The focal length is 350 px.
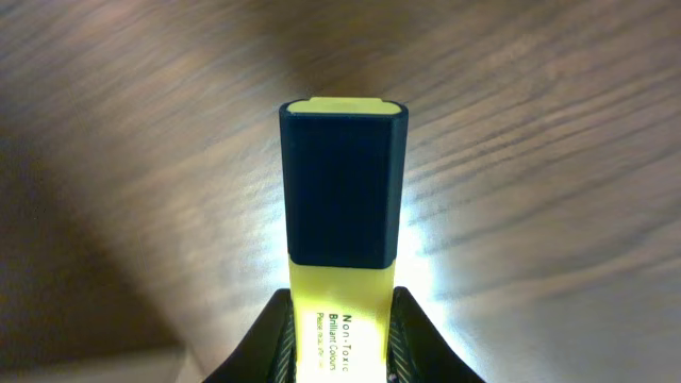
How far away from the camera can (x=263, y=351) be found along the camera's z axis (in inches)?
2.47

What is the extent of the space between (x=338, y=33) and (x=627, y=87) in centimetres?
10.5

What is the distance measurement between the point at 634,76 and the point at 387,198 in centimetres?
11.6

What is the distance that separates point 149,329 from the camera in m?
0.18

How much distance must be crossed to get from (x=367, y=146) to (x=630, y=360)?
0.676 feet

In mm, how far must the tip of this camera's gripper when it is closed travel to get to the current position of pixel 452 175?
76

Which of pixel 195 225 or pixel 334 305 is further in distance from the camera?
pixel 195 225

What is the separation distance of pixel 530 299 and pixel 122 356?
21.6cm

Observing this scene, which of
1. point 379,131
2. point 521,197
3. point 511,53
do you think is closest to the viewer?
point 379,131

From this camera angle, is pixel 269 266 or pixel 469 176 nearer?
pixel 469 176

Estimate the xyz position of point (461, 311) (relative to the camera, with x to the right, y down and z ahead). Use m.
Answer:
(0.060, 0.059, 0.167)

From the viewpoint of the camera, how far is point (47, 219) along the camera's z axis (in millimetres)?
155

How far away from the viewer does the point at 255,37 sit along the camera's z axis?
0.12 meters

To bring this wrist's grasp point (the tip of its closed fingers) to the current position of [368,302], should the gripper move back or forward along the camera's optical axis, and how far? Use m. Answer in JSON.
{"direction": "back", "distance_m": 0.017}

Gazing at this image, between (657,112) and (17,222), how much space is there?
27.0 cm

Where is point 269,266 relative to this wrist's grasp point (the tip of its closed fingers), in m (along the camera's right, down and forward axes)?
(-0.031, 0.001, 0.066)

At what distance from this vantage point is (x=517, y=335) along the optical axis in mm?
172

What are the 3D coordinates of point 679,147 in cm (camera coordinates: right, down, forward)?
(13.0, -1.6, 13.1)

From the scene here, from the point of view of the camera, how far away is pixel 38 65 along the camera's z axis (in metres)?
0.13

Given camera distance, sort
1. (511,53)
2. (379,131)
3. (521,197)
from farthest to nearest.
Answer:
(521,197), (511,53), (379,131)

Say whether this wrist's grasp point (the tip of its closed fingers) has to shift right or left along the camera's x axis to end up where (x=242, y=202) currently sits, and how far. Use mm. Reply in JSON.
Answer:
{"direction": "left", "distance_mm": 41}

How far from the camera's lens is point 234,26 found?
4.72 inches

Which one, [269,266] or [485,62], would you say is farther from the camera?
[269,266]

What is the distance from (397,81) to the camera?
12.5cm

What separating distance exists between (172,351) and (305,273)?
153 mm

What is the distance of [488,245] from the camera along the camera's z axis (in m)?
0.15

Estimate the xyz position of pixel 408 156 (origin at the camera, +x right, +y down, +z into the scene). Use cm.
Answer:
(2.8, -1.3, 13.7)
